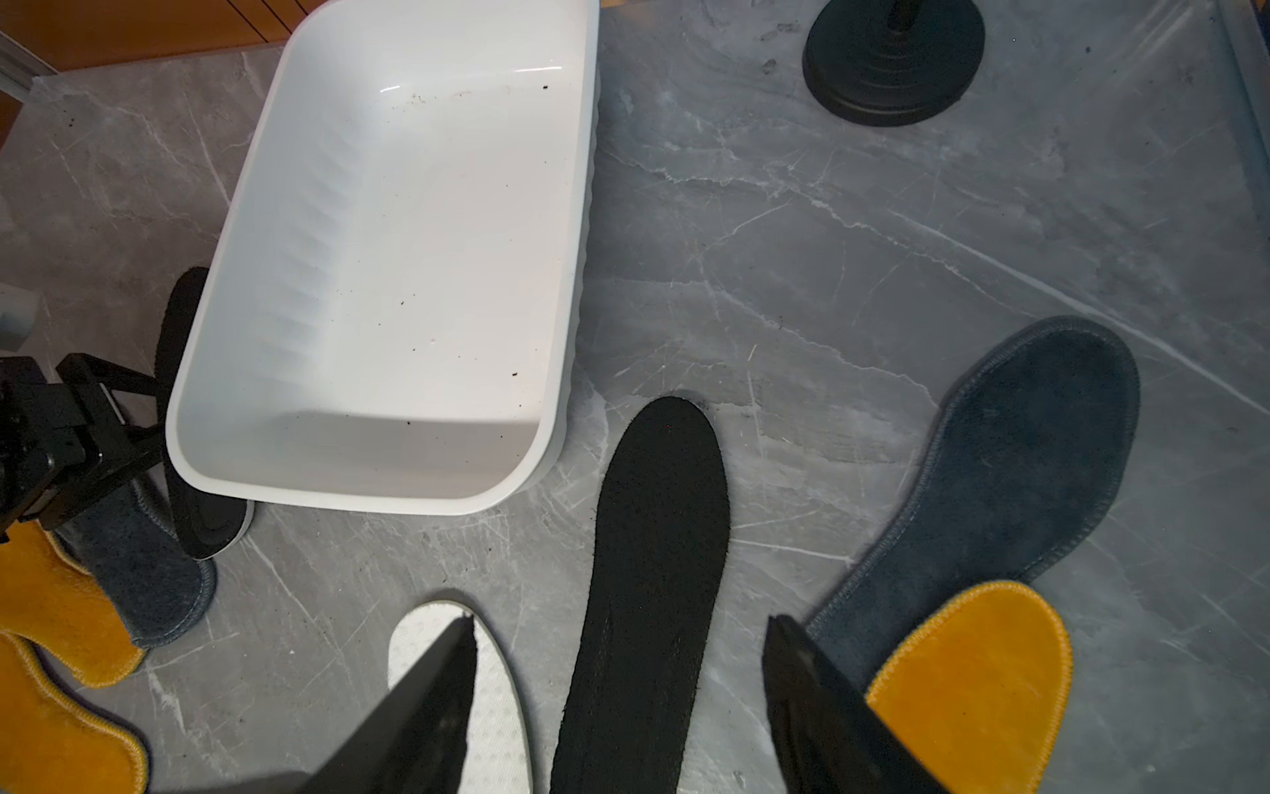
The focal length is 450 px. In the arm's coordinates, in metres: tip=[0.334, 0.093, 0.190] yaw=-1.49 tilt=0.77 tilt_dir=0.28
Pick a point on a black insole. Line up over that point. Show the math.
Black insole: pixel (663, 522)
Spot straight below the gripper: (679, 574)
Error right in the picture ≈ -0.008 m
Error up in the picture ≈ 0.028 m
Picture right, in the arm's axes = (cos(yaw), sin(yaw)) = (cos(-1.49), sin(-1.49)) = (0.081, -0.997)
Picture up, in the arm's axes = (-sin(yaw), cos(yaw)) = (0.997, 0.081)
Move = error right × picture right + error up × picture up = -0.008 × (0.081, -0.997) + 0.028 × (0.997, 0.081) = (0.027, 0.010) m
New position = tip + move = (0.334, 0.093) + (0.027, 0.010) = (0.361, 0.103) m
Distance to move = √(0.027² + 0.010²) = 0.029 m
Lined up before the move (within 0.02 m)? 0.029 ≥ 0.02, so no
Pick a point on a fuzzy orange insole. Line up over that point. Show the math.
Fuzzy orange insole: pixel (968, 693)
Spot straight below the gripper: (679, 574)
Error right in the picture ≈ 0.141 m
Error up in the picture ≈ -0.048 m
Picture right, in the arm's axes = (cos(yaw), sin(yaw)) = (cos(-1.49), sin(-1.49)) = (0.081, -0.997)
Picture up, in the arm's axes = (-sin(yaw), cos(yaw)) = (0.997, 0.081)
Move = error right × picture right + error up × picture up = 0.141 × (0.081, -0.997) + (-0.048) × (0.997, 0.081) = (-0.036, -0.144) m
New position = tip + move = (0.334, 0.093) + (-0.036, -0.144) = (0.298, -0.051) m
Distance to move = √((-0.036)² + (-0.144)²) = 0.148 m
Lined up before the move (within 0.02 m)? 0.148 ≥ 0.02, so no
